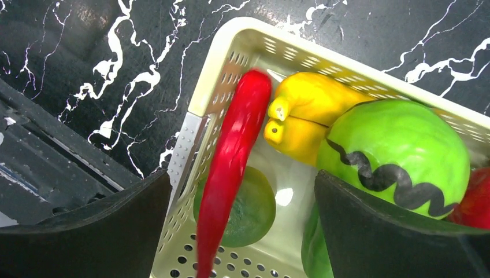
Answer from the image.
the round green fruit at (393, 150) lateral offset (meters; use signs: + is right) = +0.077
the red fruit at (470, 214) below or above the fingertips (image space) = below
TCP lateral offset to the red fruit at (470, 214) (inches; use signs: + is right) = +6.6
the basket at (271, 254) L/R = right
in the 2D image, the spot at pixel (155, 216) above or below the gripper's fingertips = below
